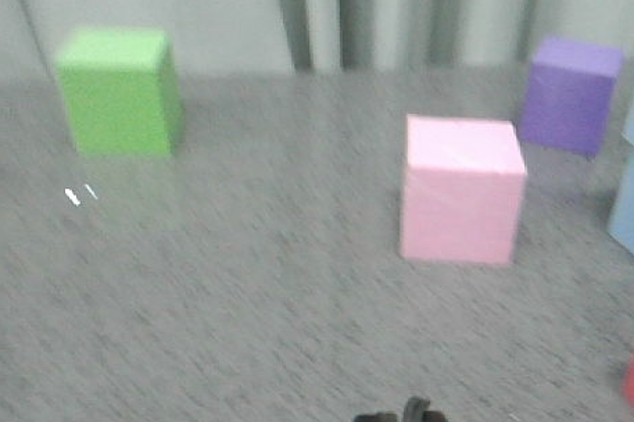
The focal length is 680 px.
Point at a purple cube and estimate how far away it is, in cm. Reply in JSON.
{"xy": [573, 74], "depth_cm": 47.6}
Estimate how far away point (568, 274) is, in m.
0.388
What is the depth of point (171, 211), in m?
0.417
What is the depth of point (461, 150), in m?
0.368
